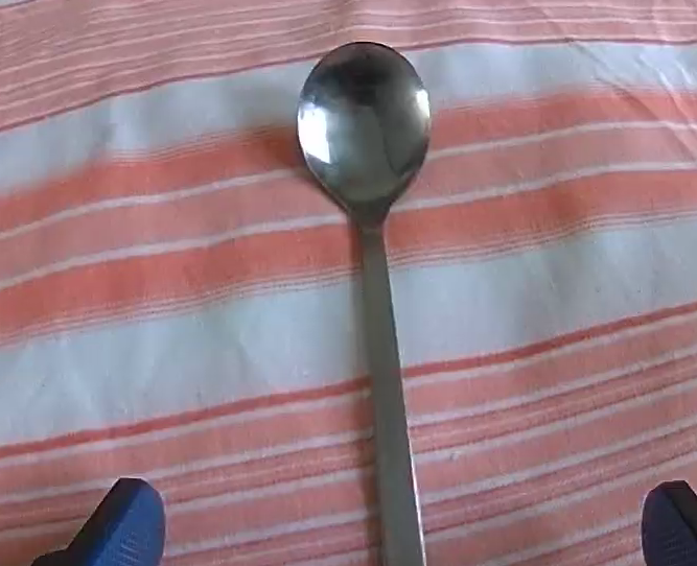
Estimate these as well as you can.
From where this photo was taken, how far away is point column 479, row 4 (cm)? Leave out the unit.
21.7
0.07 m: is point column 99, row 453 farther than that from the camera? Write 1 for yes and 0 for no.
1
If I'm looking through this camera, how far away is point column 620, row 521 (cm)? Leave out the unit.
12.2
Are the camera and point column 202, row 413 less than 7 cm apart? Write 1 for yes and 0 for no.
0
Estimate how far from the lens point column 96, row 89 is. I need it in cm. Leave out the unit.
19.4
